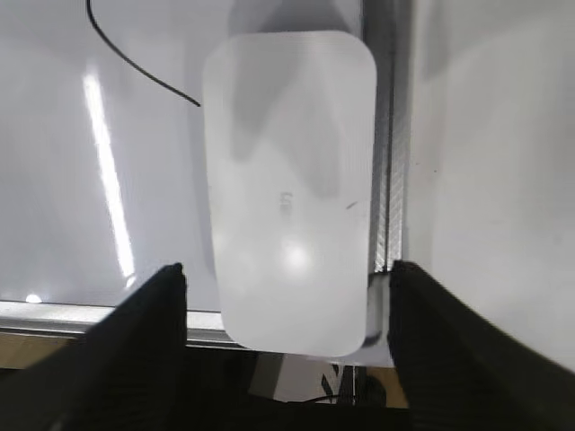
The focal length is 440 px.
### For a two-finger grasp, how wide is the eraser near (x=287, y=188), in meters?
0.063 m

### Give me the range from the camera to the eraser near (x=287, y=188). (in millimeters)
168 mm

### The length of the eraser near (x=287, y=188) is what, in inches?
5.3 in

